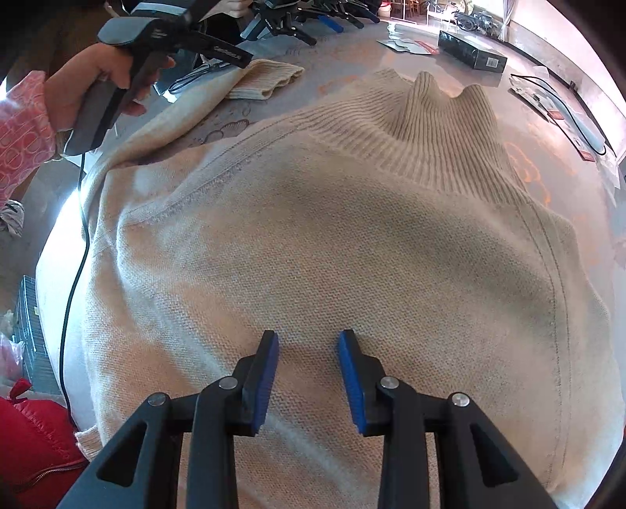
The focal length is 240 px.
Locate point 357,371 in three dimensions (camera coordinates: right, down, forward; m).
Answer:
(0.018, 0.037, 0.082)

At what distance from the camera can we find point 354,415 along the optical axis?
0.237ft

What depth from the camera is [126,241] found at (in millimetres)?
148

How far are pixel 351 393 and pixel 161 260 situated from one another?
5.33 inches

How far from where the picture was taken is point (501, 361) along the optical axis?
0.09 meters

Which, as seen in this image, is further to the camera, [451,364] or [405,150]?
[405,150]

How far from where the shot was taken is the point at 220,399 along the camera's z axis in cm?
6.5

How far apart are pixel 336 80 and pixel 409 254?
207mm

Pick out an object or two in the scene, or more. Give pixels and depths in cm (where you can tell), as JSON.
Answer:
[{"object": "beige knit turtleneck sweater", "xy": [313, 235], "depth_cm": 12.5}, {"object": "ribbed cuff", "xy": [266, 82], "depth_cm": 19.8}, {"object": "black box", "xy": [473, 55]}, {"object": "cable", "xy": [78, 275]}]

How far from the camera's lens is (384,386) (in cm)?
7.2

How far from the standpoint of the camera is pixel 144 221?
153 millimetres

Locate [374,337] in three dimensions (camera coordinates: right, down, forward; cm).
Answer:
(3.0, 3.0, 10.5)

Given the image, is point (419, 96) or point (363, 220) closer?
point (363, 220)

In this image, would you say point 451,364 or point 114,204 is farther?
point 114,204

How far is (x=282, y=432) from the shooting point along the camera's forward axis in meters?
0.09

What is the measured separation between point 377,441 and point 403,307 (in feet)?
0.21

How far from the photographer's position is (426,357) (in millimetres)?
98
